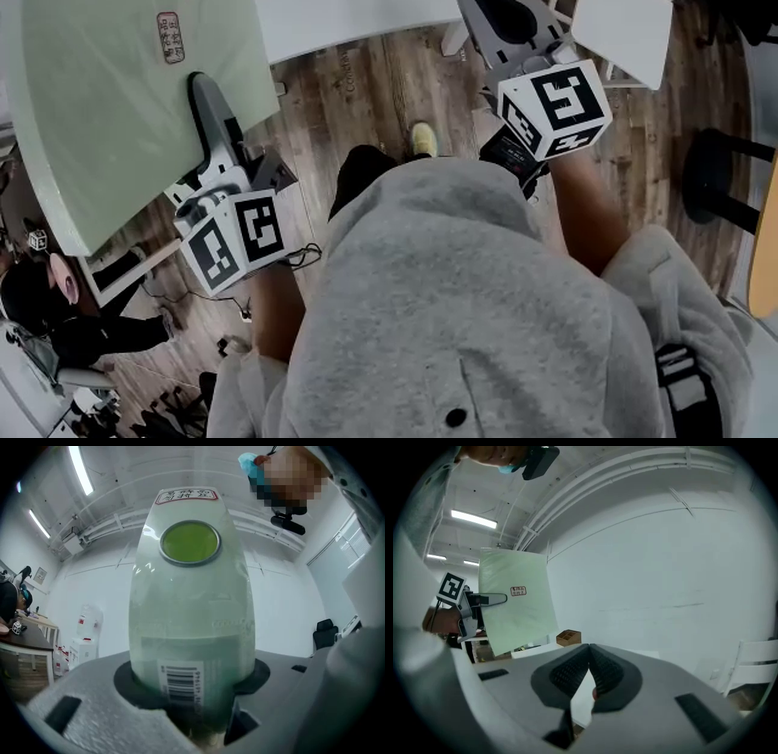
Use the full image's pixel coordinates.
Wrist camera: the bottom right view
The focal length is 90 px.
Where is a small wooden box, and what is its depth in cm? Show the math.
Position in the image: (568, 637)
Edge pixels: (555, 637), (581, 637)
Span in pixels = 581 - 555 = 26 px
Real span: about 23.6 cm
Depth = focal length * real span / span in pixels = 90 * 23.6 / 26 = 81.7 cm
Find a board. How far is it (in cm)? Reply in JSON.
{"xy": [516, 603], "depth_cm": 25.6}
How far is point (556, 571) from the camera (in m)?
1.556
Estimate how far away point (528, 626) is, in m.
0.275
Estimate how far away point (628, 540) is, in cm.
86.5
